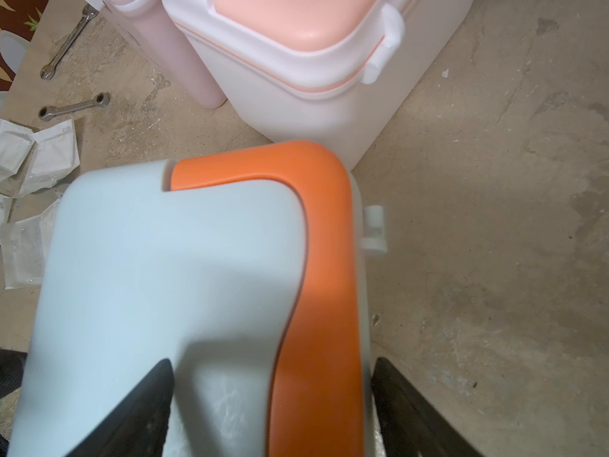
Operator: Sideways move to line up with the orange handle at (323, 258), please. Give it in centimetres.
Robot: It comes to 1.8 cm right.
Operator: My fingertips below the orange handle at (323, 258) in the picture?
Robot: Yes.
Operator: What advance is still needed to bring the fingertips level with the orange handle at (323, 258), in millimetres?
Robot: About 13 mm along the axis.
